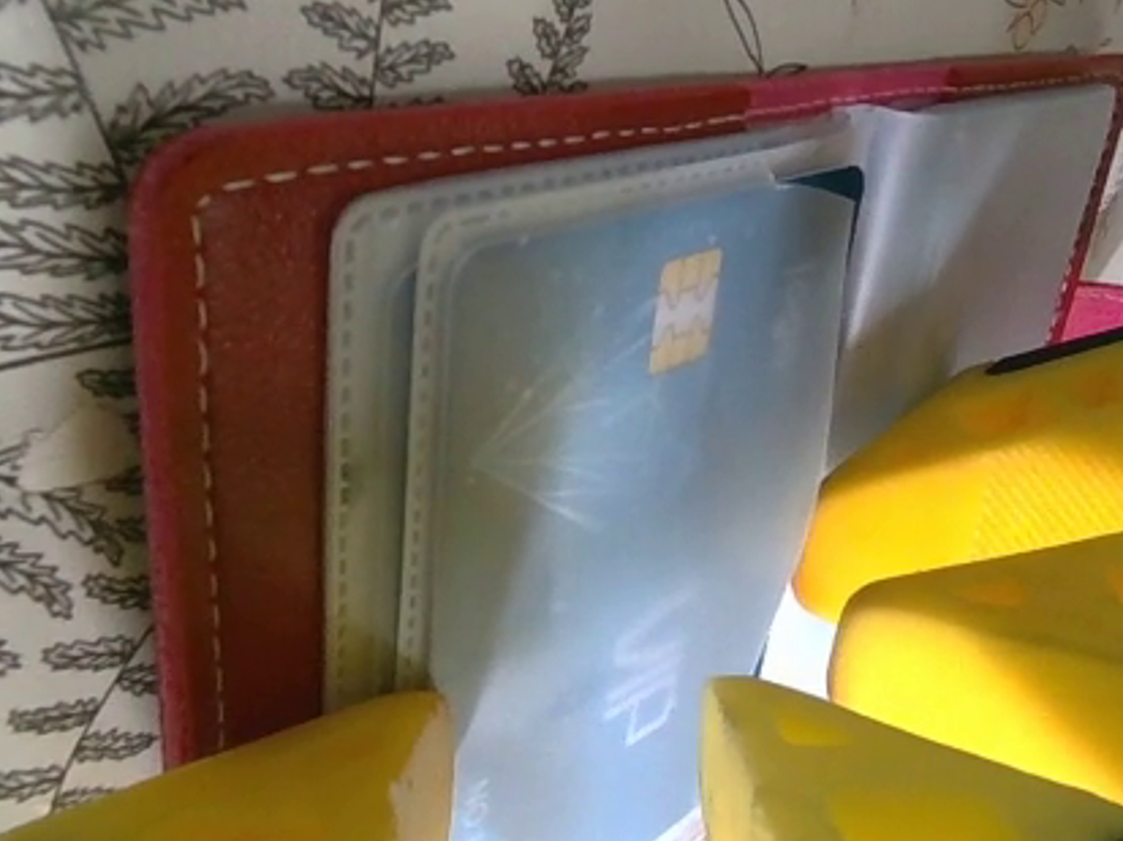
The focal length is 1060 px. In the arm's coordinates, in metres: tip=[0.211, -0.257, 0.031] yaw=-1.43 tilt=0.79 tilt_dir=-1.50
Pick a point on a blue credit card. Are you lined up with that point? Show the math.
Blue credit card: pixel (626, 425)
Where the gripper would land if lowered vertically: (503, 681)
Gap right in the picture ≈ 0.016 m
Gap up in the picture ≈ 0.022 m
Picture right, in the arm's axes = (cos(yaw), sin(yaw)) = (cos(-1.43), sin(-1.43)) = (0.140, -0.990)
Picture up, in the arm's axes = (-sin(yaw), cos(yaw)) = (0.990, 0.140)
Move = gap right × picture right + gap up × picture up = 0.016 × (0.140, -0.990) + 0.022 × (0.990, 0.140) = (0.024, -0.013) m
New position = tip + move = (0.211, -0.257) + (0.024, -0.013) = (0.235, -0.270) m
Length of the move = √(0.024² + (-0.013)²) = 0.027 m
Lined up (within 0.02 m)? 0.027 ≥ 0.02, so no
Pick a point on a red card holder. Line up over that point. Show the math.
Red card holder: pixel (237, 208)
Where the gripper would land if lowered vertically: (503, 681)
Gap right in the picture ≈ -0.017 m
Gap up in the picture ≈ 0.052 m
Picture right, in the arm's axes = (cos(yaw), sin(yaw)) = (cos(-1.43), sin(-1.43)) = (0.140, -0.990)
Picture up, in the arm's axes = (-sin(yaw), cos(yaw)) = (0.990, 0.140)
Move = gap right × picture right + gap up × picture up = -0.017 × (0.140, -0.990) + 0.052 × (0.990, 0.140) = (0.049, 0.024) m
New position = tip + move = (0.211, -0.257) + (0.049, 0.024) = (0.260, -0.233) m
Length of the move = √(0.049² + 0.024²) = 0.055 m
Lined up before moving (within 0.02 m)? 0.055 ≥ 0.02, so no
